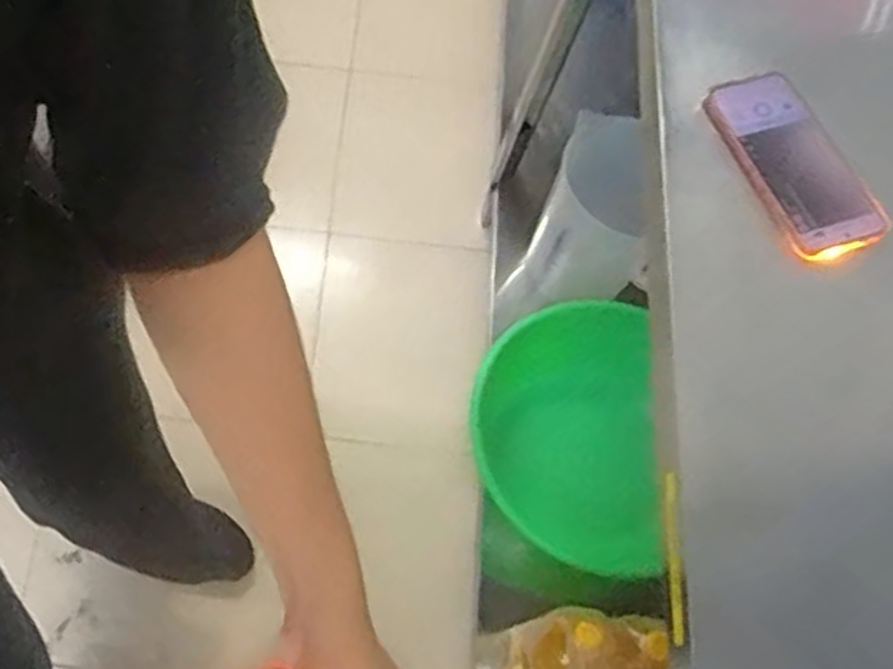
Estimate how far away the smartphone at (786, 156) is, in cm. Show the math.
Edges: (730, 81), (852, 252)
True size across the view ≈ 16.6 cm
Size in the image = √((852 - 730)² + (252 - 81)²) = 210 px
Focal length ≈ 860 px
Depth = focal length · true size / size in the image = 860 · 16.6 / 210 = 68.0 cm
